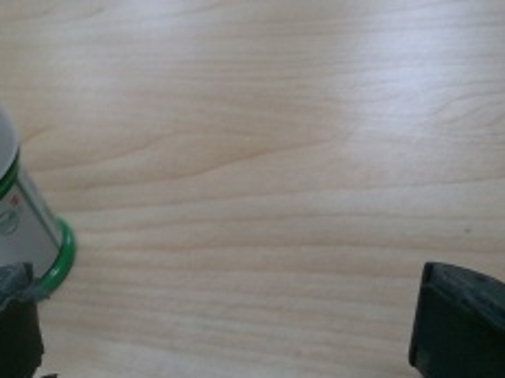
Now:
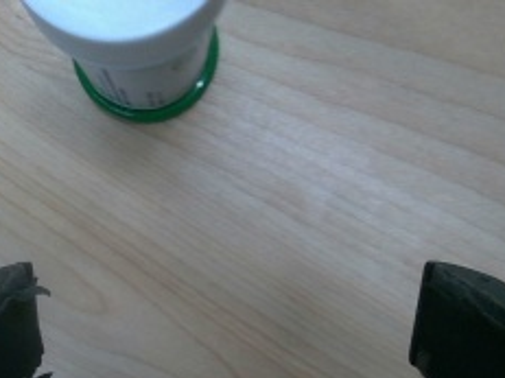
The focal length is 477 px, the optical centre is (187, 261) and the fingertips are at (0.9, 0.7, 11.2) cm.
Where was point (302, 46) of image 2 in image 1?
[142, 221]
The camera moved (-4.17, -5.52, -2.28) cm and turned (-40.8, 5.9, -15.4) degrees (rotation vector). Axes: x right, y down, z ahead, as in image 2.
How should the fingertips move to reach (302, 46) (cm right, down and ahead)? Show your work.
Same point in image 1: (142, 221)
Lens distortion: small
Corrected for the turn = (142, 221) rotated by (40.8, -5.9, 15.4) degrees = (139, -254)
Shift in y = -254 - 46 = -300 px
Pixels from centre = -254 - 261 = -515 px
Depth = (focal length * move down - pixels from centre * move ahead) / shift = (477 * (-5.52) - (-515) * (-2.28)) / (-300) = (-2633.04 - 1174.2) / (-300) = -3807.24 / (-300) = 12.7 cm
Right of the camera = (x - centre x) * depth / focal length = (302 - 187) * 12.7 / 477 = 3.1 cm
Down from the camera = (y - centre y) * depth / focal length = (46 - 261) * 12.7 / 477 = -5.7 cm
From the fingertips = (right, down, depth) - fingertips = (3.1, -5.7, 12.7) - (0.9, 0.7, 11.2) = (2.2, -6.4, 1.5) cm
Would the fingertips close on that exact spot? no
